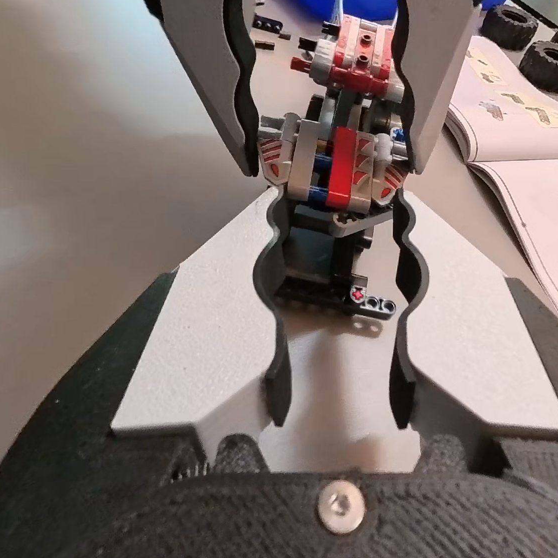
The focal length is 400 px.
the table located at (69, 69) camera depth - 0.271 m.
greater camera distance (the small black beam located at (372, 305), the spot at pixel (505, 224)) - The spot at pixel (505, 224).
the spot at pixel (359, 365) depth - 0.182 m.
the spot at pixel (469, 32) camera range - 0.101 m.
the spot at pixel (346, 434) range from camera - 0.167 m.
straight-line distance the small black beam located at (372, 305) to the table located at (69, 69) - 0.249 m.
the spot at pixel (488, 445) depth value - 0.063 m.
